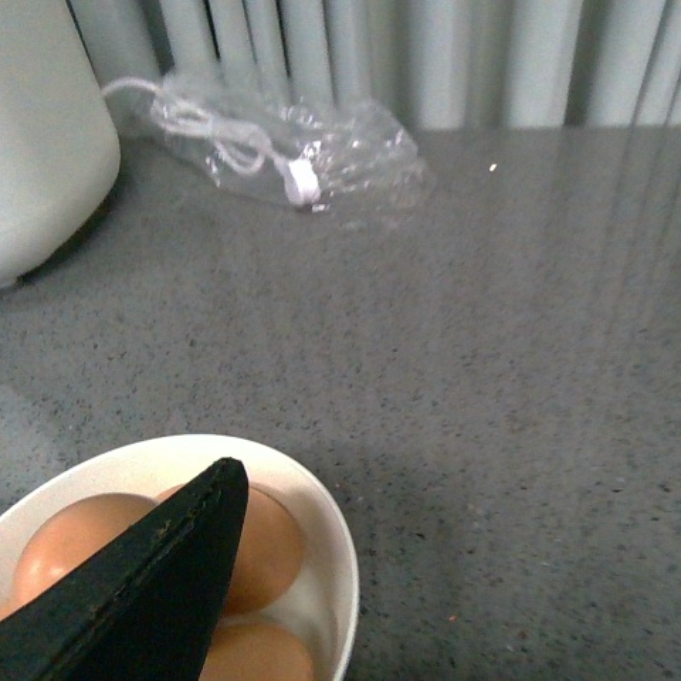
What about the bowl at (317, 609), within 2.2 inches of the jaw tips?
nope
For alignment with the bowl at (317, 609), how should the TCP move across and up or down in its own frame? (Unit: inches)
left 1.6 inches; down 3.3 inches
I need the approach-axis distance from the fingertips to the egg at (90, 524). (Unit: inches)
0.7 inches
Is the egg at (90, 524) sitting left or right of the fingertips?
left
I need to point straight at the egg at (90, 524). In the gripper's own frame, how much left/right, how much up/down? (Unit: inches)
left 3.4 inches; down 1.3 inches
